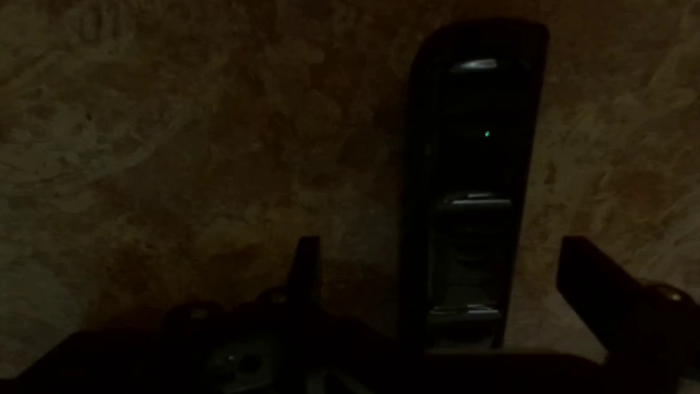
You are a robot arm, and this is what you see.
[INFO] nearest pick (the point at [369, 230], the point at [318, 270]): The point at [318, 270].
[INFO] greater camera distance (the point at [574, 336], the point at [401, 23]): The point at [574, 336].
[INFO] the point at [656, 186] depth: 18.8 centimetres.
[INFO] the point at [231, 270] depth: 20.4 centimetres.
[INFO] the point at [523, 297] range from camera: 21.2 centimetres.
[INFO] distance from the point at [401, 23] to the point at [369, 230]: 8.6 centimetres.
